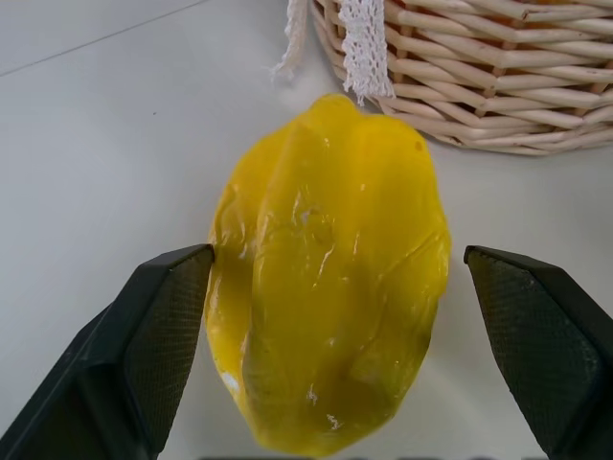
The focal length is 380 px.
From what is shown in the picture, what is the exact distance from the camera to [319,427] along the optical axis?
7.8 centimetres

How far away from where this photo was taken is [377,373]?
0.260 ft

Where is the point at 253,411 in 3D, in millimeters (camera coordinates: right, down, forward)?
(-11, 38, 79)

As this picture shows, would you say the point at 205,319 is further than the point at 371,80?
No

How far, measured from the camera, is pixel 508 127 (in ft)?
0.491

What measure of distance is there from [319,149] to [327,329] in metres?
0.041

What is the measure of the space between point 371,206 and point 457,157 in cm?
9.3

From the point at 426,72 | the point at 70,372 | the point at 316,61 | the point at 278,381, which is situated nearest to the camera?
the point at 70,372

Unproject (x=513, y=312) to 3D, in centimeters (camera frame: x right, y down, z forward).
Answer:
(4.4, 1.7, 7.9)

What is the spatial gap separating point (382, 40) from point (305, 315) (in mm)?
108

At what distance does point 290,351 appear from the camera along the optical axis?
0.077 metres

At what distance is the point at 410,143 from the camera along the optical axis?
0.101m

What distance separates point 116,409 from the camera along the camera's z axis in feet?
0.197

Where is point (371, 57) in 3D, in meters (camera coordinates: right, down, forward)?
(0.025, -0.066, 0.145)

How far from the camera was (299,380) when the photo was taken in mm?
77

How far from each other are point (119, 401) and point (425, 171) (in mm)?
82

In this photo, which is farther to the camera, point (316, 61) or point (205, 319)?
point (316, 61)

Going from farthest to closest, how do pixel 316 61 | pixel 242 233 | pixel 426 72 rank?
1. pixel 316 61
2. pixel 426 72
3. pixel 242 233

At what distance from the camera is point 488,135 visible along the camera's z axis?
152 mm

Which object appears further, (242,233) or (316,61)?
(316,61)

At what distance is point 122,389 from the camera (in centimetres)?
6.0

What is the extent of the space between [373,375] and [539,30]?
11.4cm

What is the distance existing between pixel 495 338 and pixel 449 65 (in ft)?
0.321
